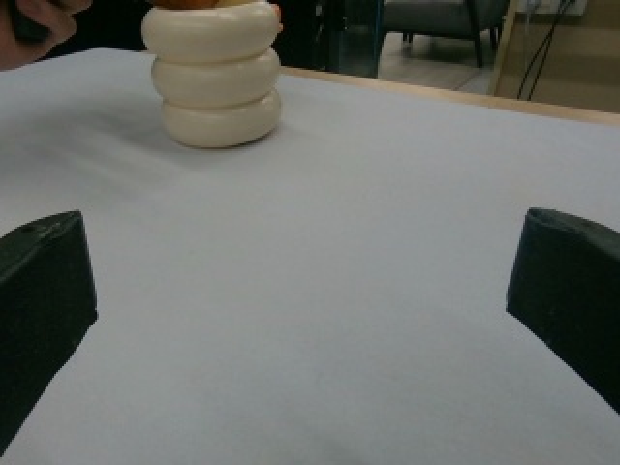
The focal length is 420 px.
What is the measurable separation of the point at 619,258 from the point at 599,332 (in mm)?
13

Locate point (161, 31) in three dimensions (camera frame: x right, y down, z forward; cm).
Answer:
(-10.3, -14.0, 28.4)

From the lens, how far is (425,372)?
0.539 feet

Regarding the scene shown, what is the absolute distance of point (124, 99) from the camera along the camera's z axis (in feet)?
1.45

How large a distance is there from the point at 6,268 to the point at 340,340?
136 mm

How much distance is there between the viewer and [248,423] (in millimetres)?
146

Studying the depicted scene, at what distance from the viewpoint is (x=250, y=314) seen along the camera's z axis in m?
0.19

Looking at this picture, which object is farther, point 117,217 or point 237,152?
point 237,152

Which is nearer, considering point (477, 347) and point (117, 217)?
point (477, 347)

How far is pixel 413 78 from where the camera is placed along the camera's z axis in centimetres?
292.6

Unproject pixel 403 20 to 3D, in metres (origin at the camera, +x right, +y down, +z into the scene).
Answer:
(0.634, -1.449, 2.935)

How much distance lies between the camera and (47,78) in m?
0.52

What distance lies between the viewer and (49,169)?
0.30m

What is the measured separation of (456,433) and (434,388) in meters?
0.02

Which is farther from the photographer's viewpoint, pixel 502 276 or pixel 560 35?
pixel 560 35

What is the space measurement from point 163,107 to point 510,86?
139.4cm

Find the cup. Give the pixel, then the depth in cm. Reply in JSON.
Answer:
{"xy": [217, 88], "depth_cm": 30.2}

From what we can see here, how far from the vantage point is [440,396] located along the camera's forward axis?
156mm
